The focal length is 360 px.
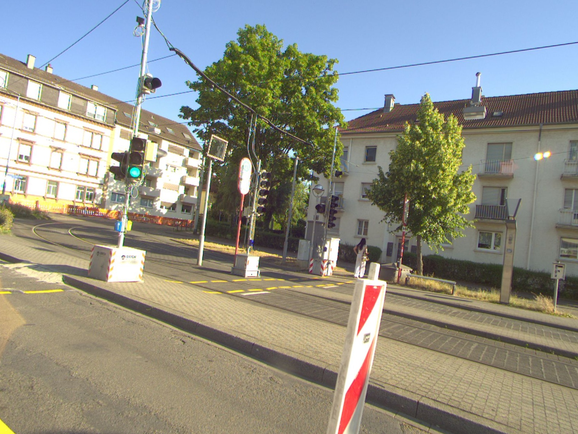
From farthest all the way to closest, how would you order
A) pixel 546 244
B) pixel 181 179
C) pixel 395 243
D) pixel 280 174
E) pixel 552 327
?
pixel 181 179 → pixel 395 243 → pixel 546 244 → pixel 280 174 → pixel 552 327

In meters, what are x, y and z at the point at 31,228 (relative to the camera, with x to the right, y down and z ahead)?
(-13.20, 0.56, 19.24)

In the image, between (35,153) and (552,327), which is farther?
(35,153)

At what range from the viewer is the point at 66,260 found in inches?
358

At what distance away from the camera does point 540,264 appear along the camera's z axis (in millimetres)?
21183

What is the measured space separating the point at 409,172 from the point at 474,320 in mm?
5979

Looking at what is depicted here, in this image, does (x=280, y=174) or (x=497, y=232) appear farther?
(x=497, y=232)

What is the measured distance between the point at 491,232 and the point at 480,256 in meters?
1.72

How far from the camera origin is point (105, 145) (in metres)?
47.6

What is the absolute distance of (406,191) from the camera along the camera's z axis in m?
13.8

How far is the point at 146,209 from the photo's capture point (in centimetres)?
5230

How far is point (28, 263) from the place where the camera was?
311 inches

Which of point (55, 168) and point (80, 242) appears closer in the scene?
point (80, 242)

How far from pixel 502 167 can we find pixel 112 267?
24.2 meters

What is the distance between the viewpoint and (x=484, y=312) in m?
10.3

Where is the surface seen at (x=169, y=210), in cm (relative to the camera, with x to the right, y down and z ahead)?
(-1789, -93, 5526)

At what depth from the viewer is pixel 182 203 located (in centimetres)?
5702

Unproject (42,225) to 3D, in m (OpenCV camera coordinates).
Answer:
(-14.69, 0.50, 22.37)

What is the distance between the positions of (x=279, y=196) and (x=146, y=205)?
22.6 metres

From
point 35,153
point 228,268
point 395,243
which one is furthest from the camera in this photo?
point 35,153

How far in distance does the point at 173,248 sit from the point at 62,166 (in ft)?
109

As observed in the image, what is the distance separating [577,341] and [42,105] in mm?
50097

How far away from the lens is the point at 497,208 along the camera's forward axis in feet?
73.3
